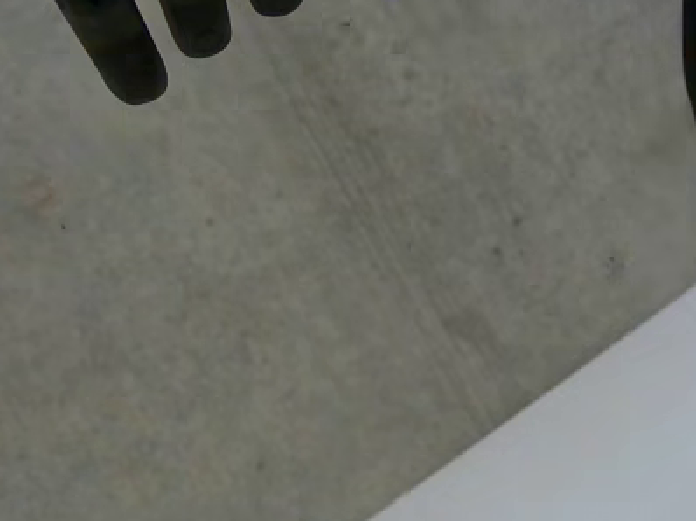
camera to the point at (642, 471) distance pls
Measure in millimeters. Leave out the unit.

452

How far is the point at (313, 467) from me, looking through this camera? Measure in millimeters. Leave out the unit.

651

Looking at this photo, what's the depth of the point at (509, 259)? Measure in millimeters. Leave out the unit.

702

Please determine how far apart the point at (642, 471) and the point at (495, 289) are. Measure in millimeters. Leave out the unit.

275

